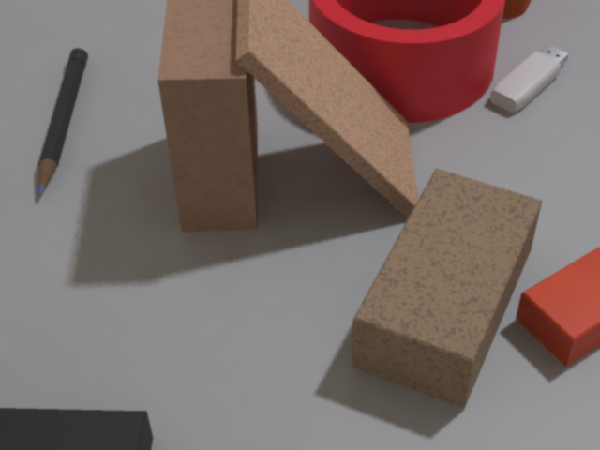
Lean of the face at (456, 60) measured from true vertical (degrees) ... 0 deg
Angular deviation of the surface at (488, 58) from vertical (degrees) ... 1 deg
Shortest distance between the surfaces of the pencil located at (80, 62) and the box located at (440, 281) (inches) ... 6.4 inches
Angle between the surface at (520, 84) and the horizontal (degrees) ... 0 deg
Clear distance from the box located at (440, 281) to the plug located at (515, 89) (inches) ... 3.3 inches
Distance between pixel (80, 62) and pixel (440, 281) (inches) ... 9.3 inches
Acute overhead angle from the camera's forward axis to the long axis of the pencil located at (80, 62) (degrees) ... 2 deg
